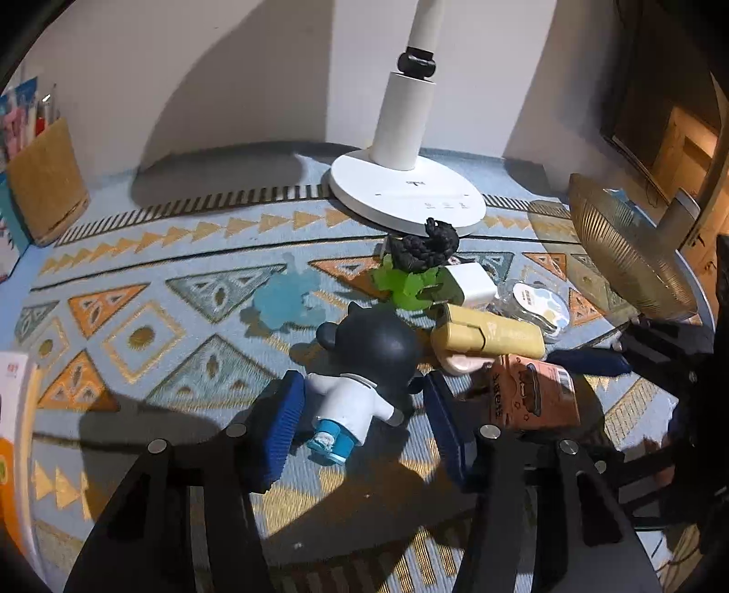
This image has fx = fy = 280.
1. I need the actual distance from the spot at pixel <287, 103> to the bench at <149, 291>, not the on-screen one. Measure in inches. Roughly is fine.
Straight line: 9 inches.
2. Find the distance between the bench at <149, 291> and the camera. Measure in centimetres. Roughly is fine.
Looks like 15 centimetres.
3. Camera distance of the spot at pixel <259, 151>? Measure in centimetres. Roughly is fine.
It's about 27 centimetres away.
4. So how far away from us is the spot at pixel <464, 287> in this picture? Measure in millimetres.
Roughly 150 millimetres.
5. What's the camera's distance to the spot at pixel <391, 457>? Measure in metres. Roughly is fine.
It's about 0.11 metres away.
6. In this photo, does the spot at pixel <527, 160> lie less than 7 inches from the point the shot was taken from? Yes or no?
no
